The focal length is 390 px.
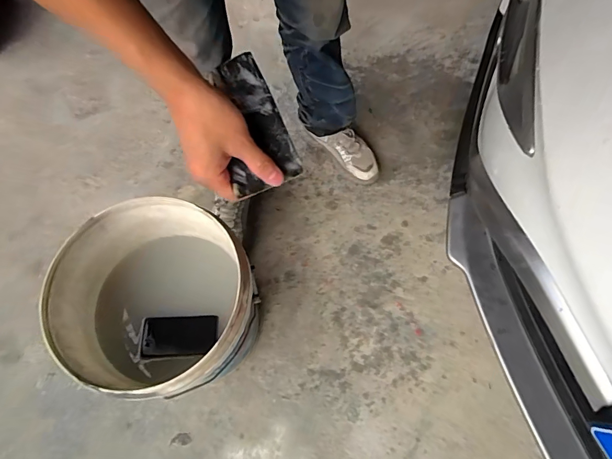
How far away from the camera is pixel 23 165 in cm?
105.8

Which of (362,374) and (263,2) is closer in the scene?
(362,374)

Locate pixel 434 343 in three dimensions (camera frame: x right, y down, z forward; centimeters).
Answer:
(30.0, 26.4, 91.1)

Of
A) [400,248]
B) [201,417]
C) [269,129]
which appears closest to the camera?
[269,129]

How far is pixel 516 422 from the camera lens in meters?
0.81

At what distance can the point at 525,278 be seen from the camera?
44.7 cm

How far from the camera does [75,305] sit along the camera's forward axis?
2.128 feet

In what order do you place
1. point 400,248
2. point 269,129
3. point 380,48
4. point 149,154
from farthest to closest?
point 380,48
point 149,154
point 400,248
point 269,129

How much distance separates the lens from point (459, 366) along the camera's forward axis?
878 mm

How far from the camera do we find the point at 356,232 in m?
1.00

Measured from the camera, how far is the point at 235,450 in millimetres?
808

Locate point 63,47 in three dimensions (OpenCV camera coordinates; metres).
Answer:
(-0.730, -0.547, 1.180)

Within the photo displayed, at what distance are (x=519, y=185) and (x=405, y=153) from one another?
26.37 inches

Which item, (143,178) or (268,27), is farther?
(268,27)

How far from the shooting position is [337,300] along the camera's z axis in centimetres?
93.3

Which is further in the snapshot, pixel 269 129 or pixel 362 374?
pixel 362 374

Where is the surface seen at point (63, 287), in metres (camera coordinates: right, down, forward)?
(-0.386, 0.092, 0.623)

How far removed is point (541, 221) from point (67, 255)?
0.66 meters

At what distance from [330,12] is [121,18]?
0.46 meters

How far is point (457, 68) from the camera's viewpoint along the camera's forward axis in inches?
47.20

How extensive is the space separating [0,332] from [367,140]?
3.282 feet

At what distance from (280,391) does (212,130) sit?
0.68 metres

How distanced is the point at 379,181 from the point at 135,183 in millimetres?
654
